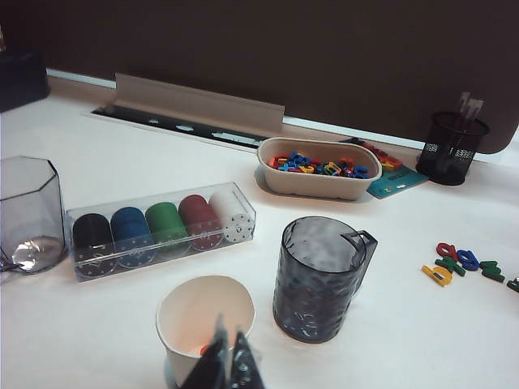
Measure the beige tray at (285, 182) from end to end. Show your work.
Real size: about 18.0 cm
Edge pixels: (259, 163), (380, 174)
Size in the image = sqrt((380 - 259)^2 + (174 - 163)^2) = 121 px
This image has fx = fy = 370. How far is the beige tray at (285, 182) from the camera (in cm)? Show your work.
Distance = focal length * real size / size in the image = 370 * 18.0 / 121 = 55.0 cm
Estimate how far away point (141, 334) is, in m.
0.347
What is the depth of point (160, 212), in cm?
43.6
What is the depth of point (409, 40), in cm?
63.2
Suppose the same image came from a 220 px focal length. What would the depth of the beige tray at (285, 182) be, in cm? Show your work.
Distance = focal length * real size / size in the image = 220 * 18.0 / 121 = 32.7 cm
